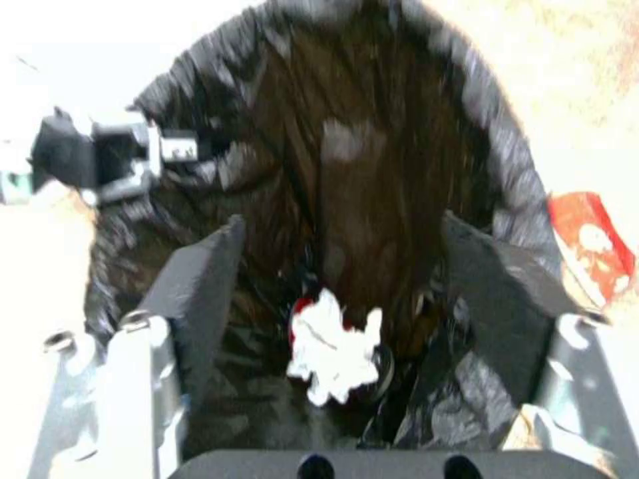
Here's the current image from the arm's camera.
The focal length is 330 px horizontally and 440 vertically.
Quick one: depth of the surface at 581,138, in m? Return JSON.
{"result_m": 0.725}
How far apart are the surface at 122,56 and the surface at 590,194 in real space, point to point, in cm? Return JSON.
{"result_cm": 98.2}
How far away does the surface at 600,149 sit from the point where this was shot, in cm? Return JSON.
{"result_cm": 70.7}
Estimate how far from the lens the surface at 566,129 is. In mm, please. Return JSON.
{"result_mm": 738}
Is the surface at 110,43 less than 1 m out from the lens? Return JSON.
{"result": true}
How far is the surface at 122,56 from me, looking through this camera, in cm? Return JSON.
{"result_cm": 66.5}
